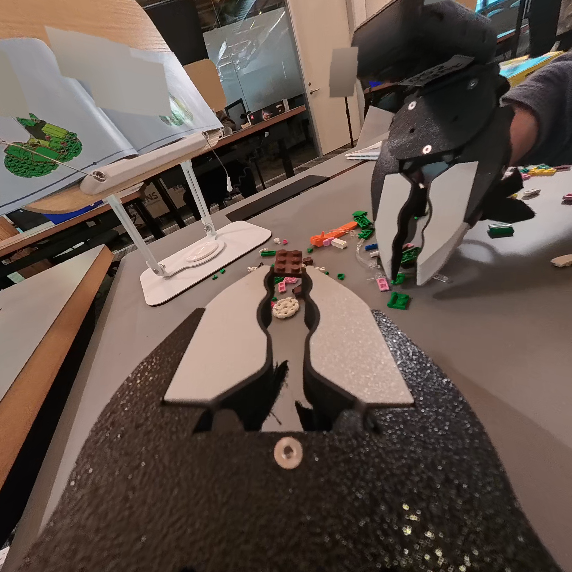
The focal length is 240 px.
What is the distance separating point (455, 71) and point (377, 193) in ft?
0.293

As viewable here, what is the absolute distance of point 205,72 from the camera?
4.410ft

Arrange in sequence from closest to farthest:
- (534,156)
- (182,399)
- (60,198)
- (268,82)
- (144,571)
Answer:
(144,571)
(182,399)
(534,156)
(60,198)
(268,82)

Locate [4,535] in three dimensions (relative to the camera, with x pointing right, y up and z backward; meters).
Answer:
(-0.194, -0.172, -0.165)

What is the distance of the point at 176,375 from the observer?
0.226 feet

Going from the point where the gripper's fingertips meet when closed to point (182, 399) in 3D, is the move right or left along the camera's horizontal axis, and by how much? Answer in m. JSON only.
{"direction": "left", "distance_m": 0.027}

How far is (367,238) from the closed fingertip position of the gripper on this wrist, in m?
0.202

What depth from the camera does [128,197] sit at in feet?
4.702

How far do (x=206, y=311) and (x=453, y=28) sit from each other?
19.9cm

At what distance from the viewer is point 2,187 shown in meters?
0.218

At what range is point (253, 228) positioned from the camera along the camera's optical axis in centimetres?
45.6

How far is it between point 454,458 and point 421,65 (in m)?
0.197

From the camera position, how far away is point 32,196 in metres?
0.231

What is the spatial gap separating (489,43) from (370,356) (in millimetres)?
227

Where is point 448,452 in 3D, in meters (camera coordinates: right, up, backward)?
(0.036, -0.037, -0.053)

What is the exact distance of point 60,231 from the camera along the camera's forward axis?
59.04 inches

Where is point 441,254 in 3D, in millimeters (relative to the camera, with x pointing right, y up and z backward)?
(117, 23, -181)

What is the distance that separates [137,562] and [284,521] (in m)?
0.023

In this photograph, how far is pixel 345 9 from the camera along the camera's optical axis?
11.157 ft

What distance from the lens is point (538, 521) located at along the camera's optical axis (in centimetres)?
9.8

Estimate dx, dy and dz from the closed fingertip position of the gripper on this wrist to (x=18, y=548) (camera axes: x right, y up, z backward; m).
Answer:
(-0.169, -0.175, -0.008)

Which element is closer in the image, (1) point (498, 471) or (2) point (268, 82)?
(1) point (498, 471)

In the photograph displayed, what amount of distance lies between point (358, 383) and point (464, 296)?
0.178 meters

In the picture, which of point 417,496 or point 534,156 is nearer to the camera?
point 417,496

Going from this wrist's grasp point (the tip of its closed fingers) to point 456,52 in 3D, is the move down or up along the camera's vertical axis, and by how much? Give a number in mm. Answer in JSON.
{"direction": "up", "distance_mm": 127}

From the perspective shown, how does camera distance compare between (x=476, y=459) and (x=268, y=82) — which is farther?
(x=268, y=82)

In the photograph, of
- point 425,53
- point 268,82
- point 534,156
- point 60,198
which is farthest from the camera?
point 268,82
